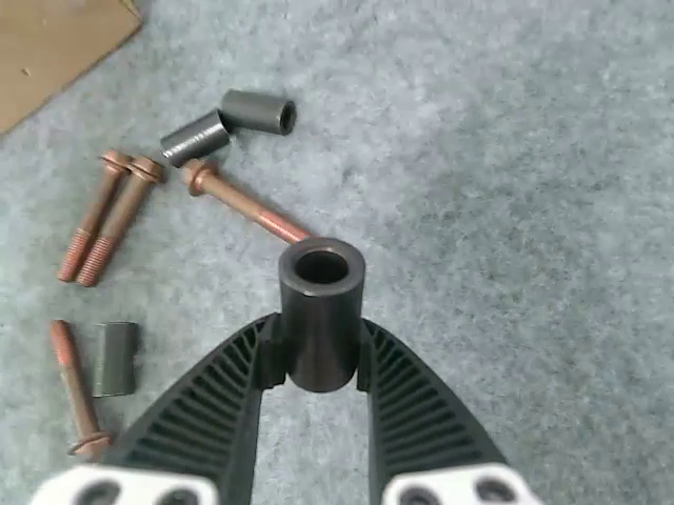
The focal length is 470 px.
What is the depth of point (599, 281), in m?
0.19
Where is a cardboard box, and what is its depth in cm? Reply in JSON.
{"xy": [53, 39], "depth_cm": 25.6}
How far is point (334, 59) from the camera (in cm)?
24.5
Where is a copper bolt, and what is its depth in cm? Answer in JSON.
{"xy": [116, 162], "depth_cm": 24.9}
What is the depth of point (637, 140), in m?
0.20
